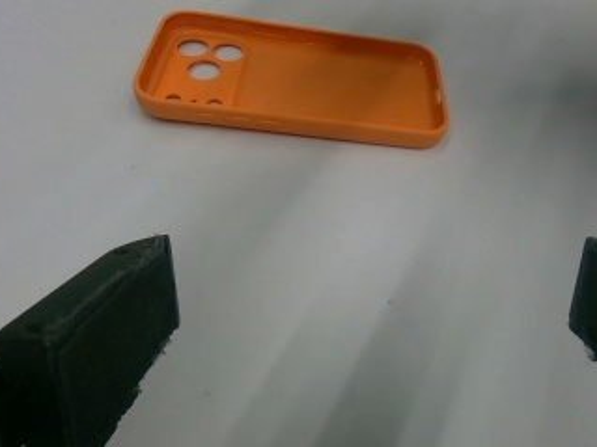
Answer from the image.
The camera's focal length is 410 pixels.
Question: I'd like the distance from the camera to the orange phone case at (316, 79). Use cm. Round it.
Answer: 22 cm

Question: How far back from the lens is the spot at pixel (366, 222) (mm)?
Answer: 174 mm

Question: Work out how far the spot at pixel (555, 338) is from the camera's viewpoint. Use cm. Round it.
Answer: 15 cm

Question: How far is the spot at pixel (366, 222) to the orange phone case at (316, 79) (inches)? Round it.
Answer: 4 in

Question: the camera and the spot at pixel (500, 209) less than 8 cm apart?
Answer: nope

